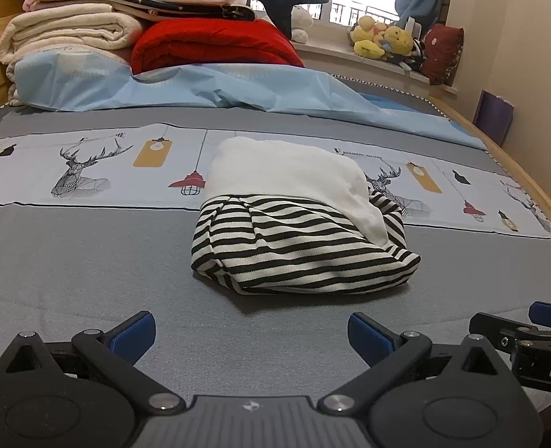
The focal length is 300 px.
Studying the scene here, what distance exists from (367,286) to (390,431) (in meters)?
0.309

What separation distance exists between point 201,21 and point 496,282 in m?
1.044

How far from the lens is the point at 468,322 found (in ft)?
1.145

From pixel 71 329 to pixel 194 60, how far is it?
0.835 meters

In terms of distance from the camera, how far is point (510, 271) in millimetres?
449

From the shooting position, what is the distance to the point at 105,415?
4.6 centimetres

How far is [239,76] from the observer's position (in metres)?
0.824

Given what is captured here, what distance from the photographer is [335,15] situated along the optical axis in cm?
185.0

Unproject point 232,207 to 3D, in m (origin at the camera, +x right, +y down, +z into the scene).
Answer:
(-0.051, -0.020, 0.350)

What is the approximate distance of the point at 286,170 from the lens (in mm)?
423

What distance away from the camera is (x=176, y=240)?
392mm

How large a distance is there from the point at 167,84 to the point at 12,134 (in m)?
0.522

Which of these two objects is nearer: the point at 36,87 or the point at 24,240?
the point at 24,240

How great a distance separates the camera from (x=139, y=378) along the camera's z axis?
0.207 feet

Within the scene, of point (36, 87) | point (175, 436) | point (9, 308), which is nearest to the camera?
point (175, 436)

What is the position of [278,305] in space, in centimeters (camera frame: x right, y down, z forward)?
(0.4, 9.4, 33.5)

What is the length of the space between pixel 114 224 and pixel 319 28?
177.7 centimetres

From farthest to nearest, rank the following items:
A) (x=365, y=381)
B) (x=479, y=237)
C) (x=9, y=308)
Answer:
(x=479, y=237)
(x=9, y=308)
(x=365, y=381)

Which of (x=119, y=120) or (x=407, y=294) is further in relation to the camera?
(x=119, y=120)

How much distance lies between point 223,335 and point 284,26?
1.105 metres

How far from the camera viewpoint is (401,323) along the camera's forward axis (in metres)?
0.338

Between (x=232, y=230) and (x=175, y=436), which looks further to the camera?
(x=232, y=230)

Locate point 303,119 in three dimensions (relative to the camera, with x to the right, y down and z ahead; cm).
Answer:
(8.2, -29.9, 81.4)
